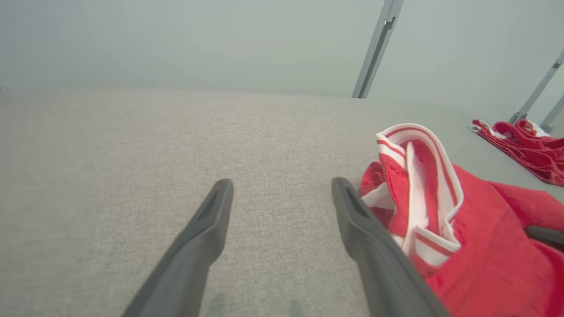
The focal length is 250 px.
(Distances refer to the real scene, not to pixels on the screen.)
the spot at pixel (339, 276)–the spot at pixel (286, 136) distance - 17 cm.
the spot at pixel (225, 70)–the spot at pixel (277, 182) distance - 51 cm.
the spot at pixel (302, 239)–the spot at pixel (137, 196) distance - 13 cm.
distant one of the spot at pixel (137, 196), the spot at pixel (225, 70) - The spot at pixel (225, 70).
